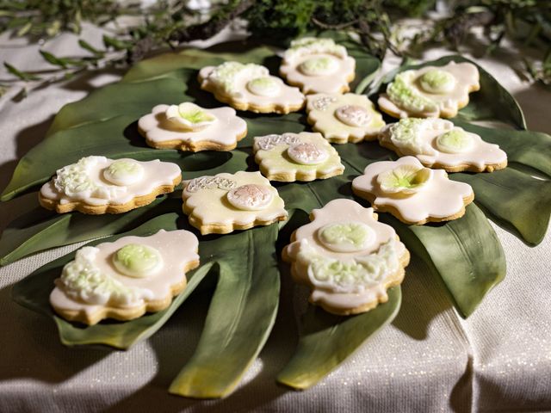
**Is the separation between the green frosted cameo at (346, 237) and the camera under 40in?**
Yes

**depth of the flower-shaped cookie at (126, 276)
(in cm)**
54.7cm

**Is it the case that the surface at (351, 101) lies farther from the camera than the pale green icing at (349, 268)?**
Yes

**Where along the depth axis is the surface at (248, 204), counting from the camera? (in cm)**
59.8cm

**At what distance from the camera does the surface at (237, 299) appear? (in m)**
0.560m

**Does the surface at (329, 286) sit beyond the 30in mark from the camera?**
No

